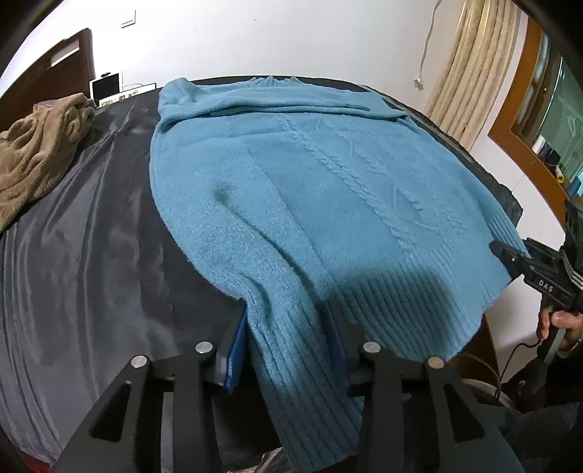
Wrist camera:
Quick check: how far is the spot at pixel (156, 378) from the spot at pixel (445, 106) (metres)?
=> 1.440m
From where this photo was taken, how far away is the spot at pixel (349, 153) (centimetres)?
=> 24.0cm
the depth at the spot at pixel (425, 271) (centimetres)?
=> 14.7cm
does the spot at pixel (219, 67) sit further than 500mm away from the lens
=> yes
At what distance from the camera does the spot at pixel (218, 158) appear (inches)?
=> 7.9in
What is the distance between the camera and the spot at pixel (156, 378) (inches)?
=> 2.4in
